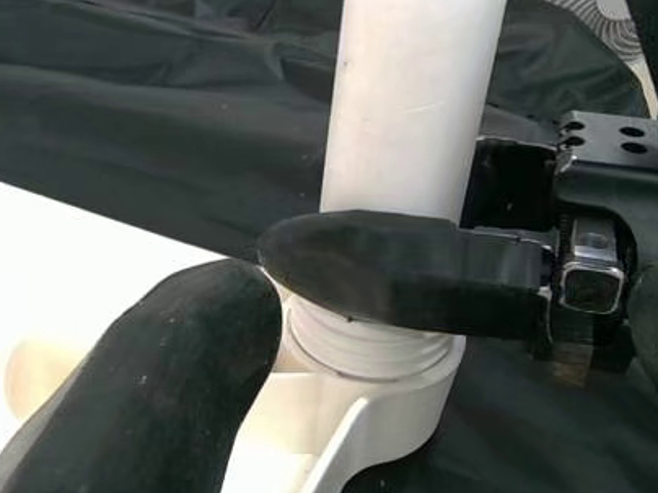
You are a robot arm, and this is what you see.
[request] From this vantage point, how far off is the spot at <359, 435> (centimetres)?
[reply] 18.7
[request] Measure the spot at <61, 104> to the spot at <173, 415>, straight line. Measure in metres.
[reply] 0.374
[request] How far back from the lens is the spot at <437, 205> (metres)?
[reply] 0.163
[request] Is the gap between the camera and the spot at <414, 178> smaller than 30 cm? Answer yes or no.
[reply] yes
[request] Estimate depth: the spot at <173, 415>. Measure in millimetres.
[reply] 66
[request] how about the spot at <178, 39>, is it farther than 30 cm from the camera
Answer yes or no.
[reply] yes
